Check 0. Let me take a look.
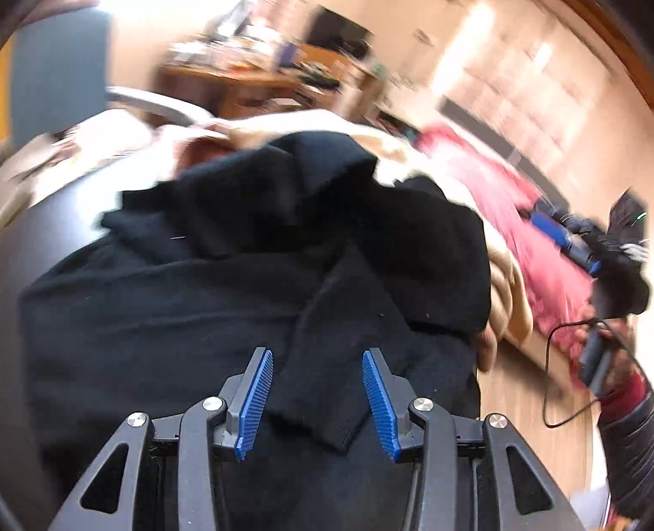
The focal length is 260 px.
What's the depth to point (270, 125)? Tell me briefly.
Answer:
Looks like 0.262 meters.
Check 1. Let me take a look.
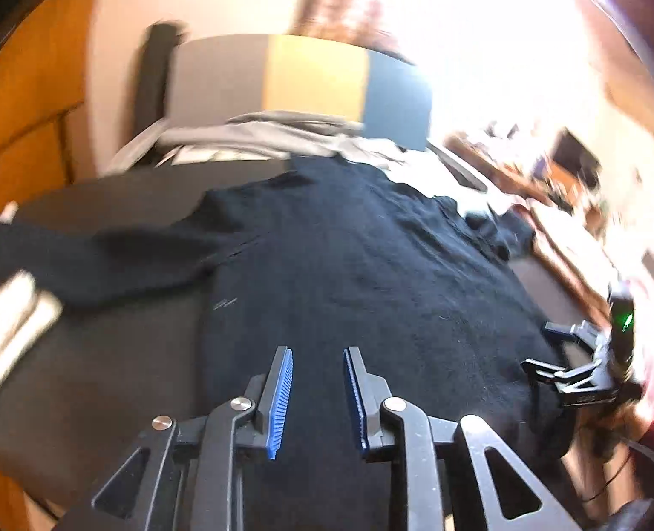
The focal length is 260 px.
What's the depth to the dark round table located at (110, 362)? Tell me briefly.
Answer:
About 0.145 meters from the camera.
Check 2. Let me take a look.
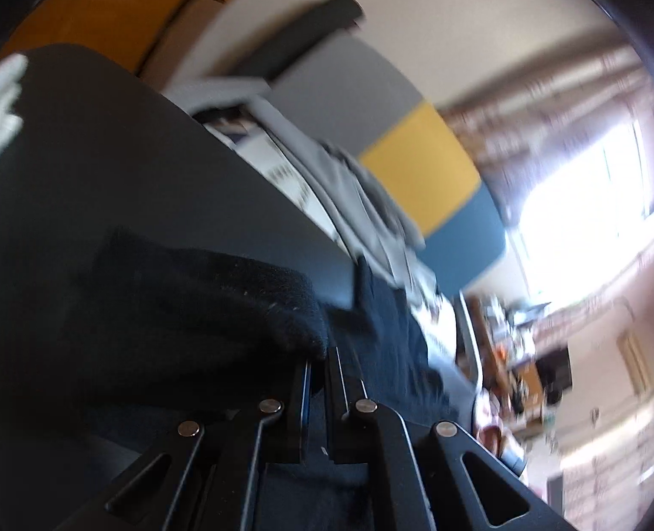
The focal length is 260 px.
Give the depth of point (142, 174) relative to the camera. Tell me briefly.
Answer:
Around 0.193 meters.
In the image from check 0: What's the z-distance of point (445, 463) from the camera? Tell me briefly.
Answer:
The depth is 0.044 meters.
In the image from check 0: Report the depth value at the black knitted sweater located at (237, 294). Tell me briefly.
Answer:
Roughly 0.176 meters.
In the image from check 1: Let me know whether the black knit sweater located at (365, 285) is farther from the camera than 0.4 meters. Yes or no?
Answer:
No.
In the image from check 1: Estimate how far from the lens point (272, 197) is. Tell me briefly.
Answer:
0.338 meters.
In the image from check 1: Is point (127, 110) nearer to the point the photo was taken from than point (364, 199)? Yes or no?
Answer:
No.
